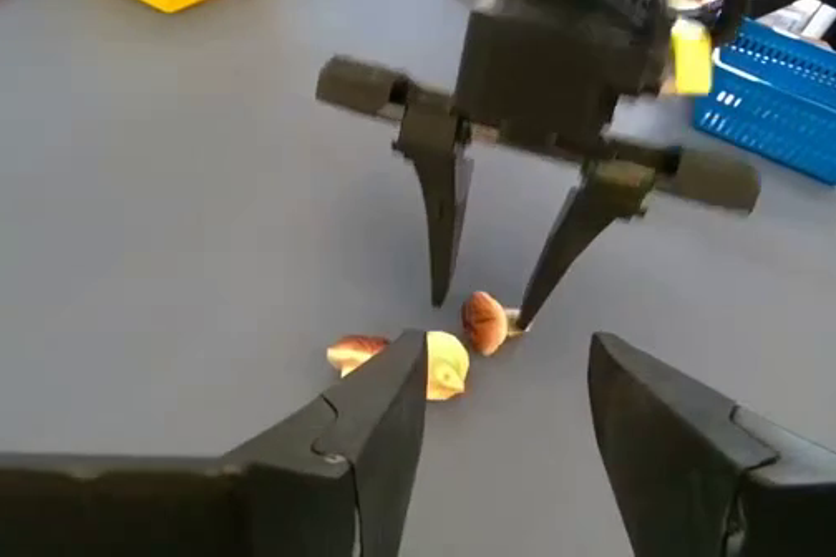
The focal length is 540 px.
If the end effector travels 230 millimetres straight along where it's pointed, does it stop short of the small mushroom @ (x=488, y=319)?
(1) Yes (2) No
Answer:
(2) No
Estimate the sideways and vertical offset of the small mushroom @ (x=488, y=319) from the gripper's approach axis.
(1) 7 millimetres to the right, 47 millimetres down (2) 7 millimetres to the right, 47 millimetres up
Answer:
(1) 7 millimetres to the right, 47 millimetres down
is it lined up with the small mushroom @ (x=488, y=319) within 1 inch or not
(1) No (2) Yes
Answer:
(1) No
